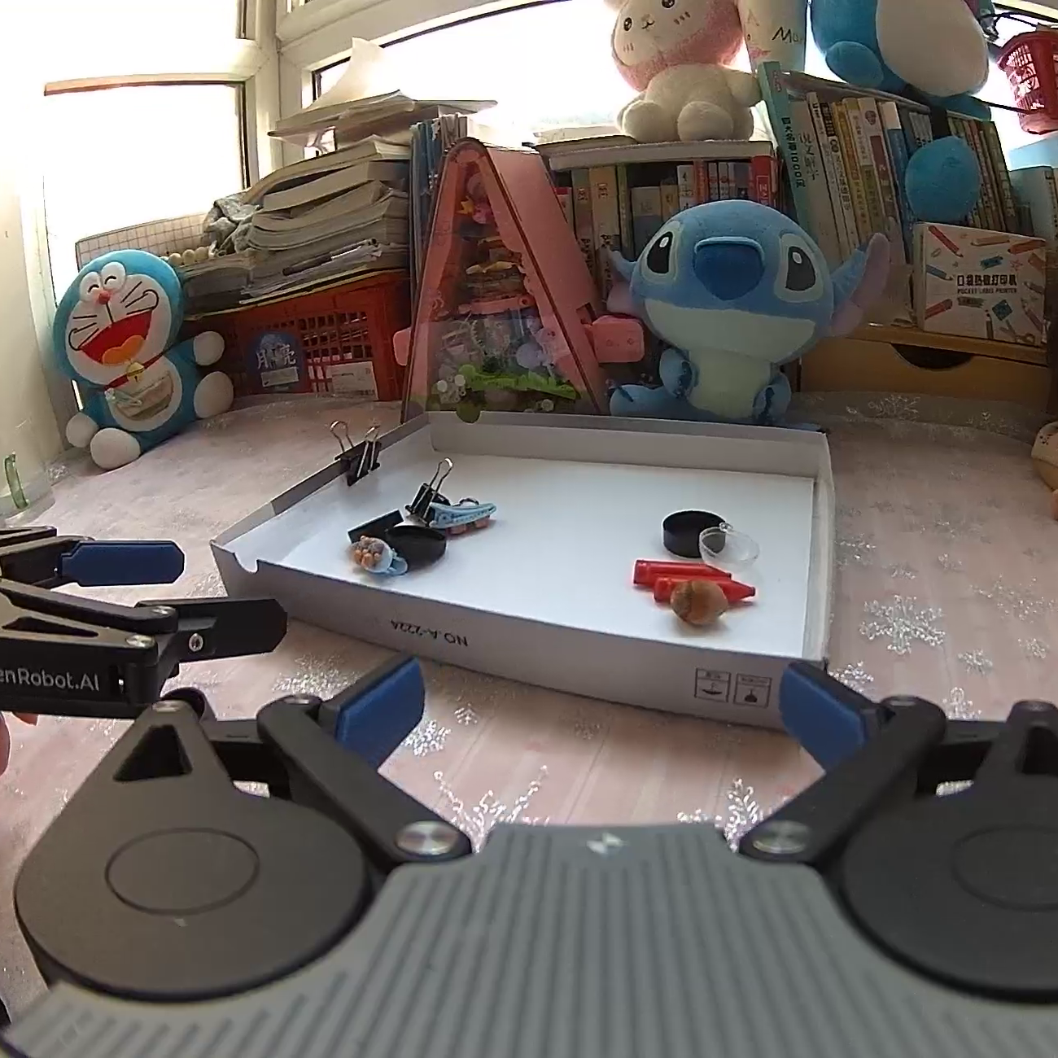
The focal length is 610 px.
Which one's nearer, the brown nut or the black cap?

The brown nut is closest.

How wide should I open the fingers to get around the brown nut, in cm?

I'd say 2.3 cm.

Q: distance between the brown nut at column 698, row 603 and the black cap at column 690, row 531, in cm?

They're about 6.7 cm apart.

